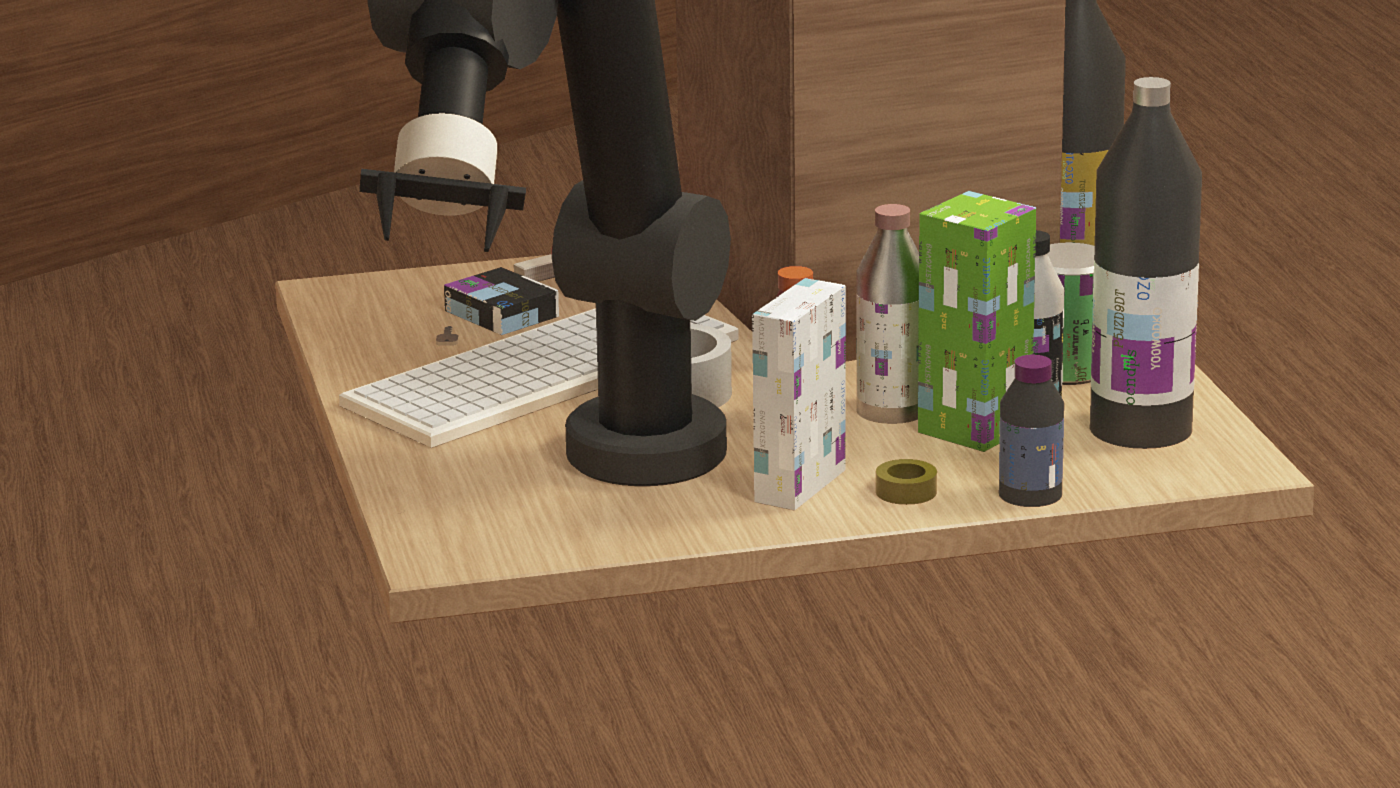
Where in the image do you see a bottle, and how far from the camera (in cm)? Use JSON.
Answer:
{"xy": [1031, 436], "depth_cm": 295.5}

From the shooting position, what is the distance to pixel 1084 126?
3.316 meters

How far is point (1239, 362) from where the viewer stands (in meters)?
5.182

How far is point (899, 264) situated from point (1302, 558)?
5.317 feet

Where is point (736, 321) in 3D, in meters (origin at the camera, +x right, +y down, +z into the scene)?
(0.034, -0.067, 3.376)

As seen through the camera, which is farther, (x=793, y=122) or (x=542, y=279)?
(x=542, y=279)

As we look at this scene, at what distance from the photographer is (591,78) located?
2.888 m

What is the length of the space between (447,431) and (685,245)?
0.978ft

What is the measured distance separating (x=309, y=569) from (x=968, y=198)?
1.719 m

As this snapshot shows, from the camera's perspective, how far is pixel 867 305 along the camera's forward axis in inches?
122.55

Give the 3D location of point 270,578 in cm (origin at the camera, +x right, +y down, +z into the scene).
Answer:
(-54.0, 23.2, 456.9)

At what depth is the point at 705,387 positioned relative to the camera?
3.168 meters

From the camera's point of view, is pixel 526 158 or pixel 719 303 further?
pixel 526 158

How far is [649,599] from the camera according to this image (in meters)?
4.495

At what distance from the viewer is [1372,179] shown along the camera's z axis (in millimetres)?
5900

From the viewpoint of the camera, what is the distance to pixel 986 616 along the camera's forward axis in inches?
174.62

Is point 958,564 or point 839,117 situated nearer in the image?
point 839,117

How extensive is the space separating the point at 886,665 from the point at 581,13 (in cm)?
161.9
